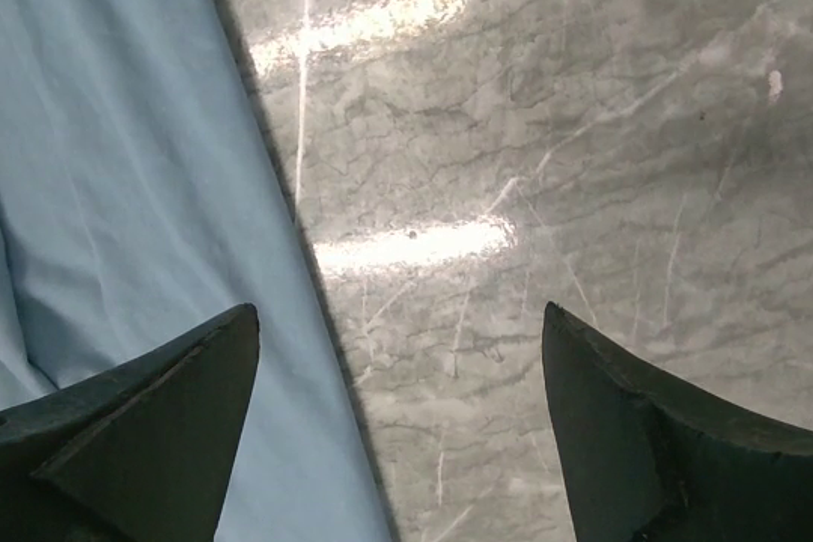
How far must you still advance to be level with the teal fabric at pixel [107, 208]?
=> Around 104 mm
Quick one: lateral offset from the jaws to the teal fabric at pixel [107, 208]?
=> Left: 138 mm
